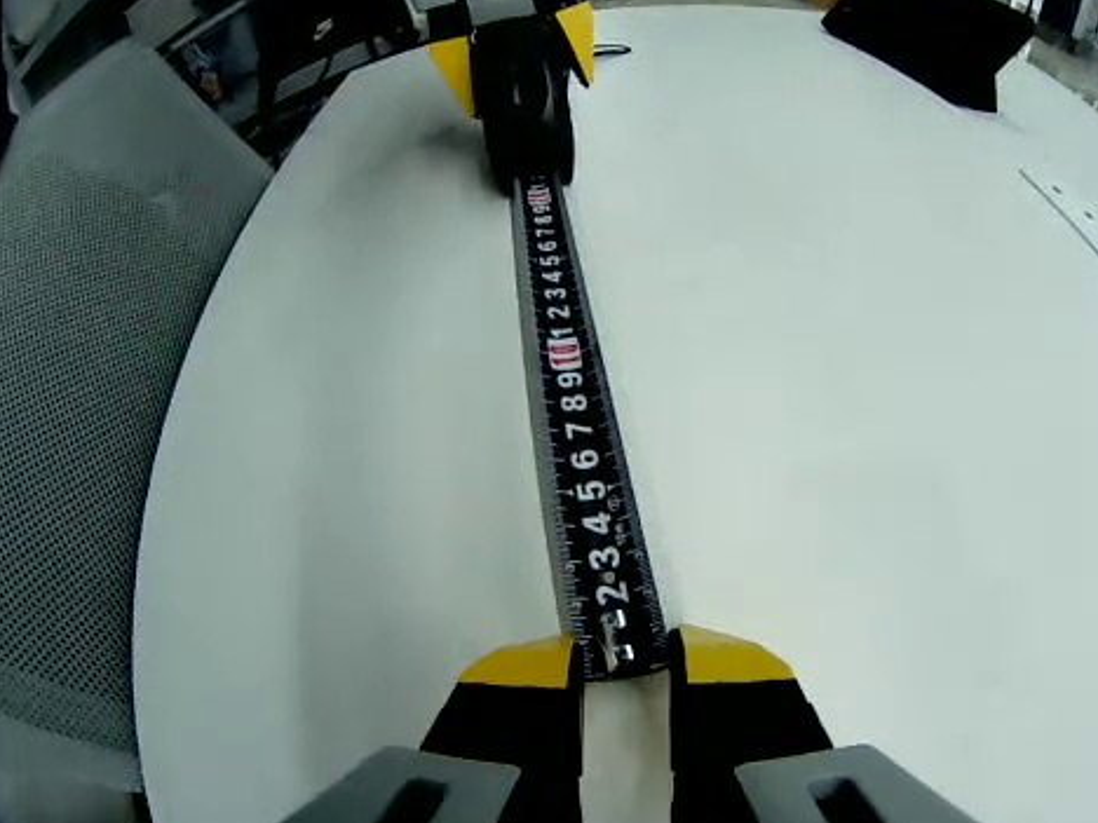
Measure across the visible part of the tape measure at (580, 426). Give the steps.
Actual size ≈ 2.5 cm
Opposite edges: (535, 437), (615, 419)
Size in pixels = √((615 - 535)² + (437 - 419)²) = 82 px
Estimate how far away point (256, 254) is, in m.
0.24
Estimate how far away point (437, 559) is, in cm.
14.0
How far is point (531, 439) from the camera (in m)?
0.16
